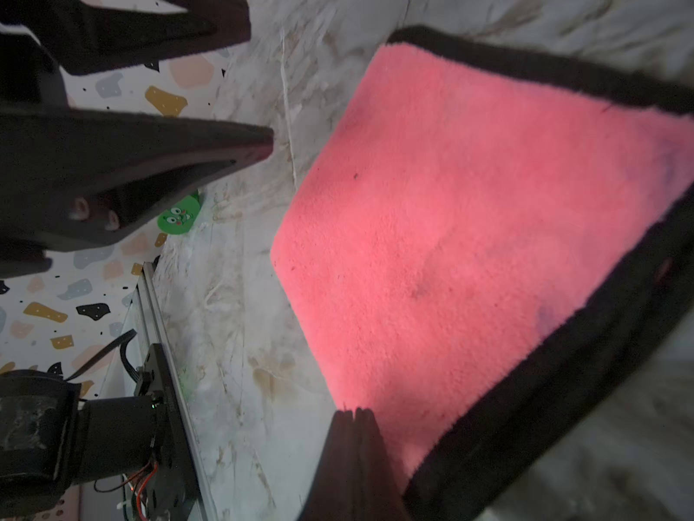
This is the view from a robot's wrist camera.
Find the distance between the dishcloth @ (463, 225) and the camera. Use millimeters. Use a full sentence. The range from the camera to the dishcloth @ (463, 225) is 104 mm.
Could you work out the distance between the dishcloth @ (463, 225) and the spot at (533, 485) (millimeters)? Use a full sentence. Measured point to point, the dishcloth @ (463, 225) and the spot at (533, 485) are 82 mm apart.
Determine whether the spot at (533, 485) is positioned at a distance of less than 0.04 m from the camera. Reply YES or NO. NO
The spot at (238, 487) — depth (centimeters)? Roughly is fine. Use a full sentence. The camera is separated from the spot at (238, 487) by 20 cm.
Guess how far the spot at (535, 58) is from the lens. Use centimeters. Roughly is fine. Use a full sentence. The estimated depth of the spot at (535, 58) from the camera is 11 cm.
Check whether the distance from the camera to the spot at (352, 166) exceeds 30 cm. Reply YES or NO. NO
